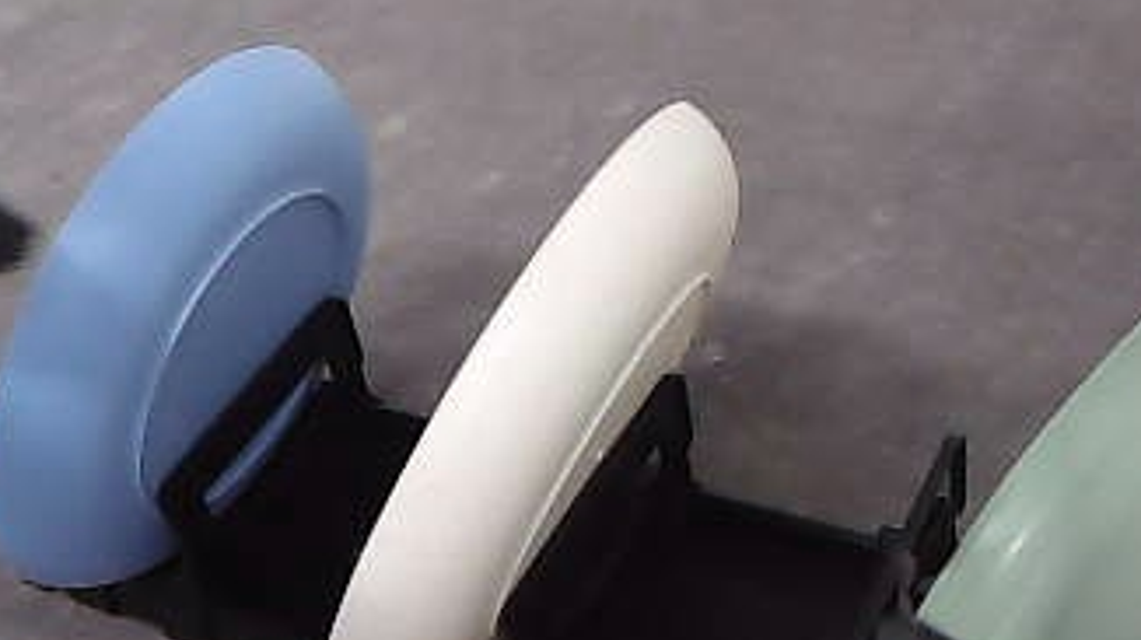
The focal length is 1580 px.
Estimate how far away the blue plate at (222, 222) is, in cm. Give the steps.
Actual span ≈ 18.3 cm
Opposite edges: (4, 554), (329, 77)
Apparent span = √((329 - 4)² + (554 - 77)²) = 577 px
Distance from the camera = focal length × actual span / apparent span = 1580 × 18.3 / 577 = 50.1 cm
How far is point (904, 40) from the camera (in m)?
0.73
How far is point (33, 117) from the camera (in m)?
0.89
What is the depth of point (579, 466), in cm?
38.8
